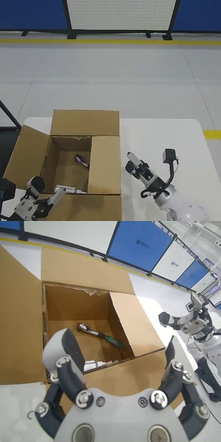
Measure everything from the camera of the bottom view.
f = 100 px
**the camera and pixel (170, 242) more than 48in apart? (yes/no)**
Yes

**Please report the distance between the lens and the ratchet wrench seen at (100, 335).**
~39.0cm

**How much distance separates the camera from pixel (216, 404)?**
~119.8cm

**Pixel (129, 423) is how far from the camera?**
~4.7cm

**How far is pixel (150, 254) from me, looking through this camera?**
~236.0cm

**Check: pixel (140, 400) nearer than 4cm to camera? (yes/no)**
No

